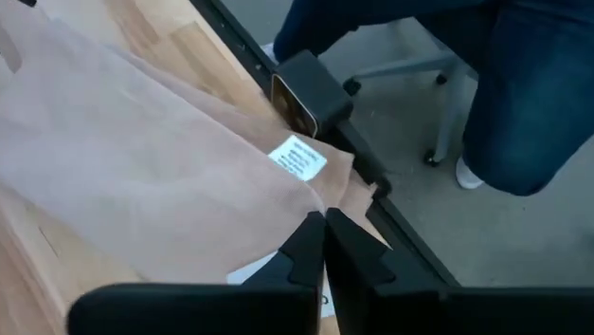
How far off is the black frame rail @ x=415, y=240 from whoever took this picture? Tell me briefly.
20.0 cm, roughly.
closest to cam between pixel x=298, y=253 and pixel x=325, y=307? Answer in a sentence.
The nearer one is pixel x=298, y=253.
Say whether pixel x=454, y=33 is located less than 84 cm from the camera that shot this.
Yes.
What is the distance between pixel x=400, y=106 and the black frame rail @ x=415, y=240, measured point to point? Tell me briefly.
Approximately 98.3 cm.
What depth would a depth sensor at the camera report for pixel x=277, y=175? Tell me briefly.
Depth: 19.8 cm.
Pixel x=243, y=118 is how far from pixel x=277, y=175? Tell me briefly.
Roughly 5.1 cm in a straight line.
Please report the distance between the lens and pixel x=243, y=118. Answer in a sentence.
It's 21.9 cm away.
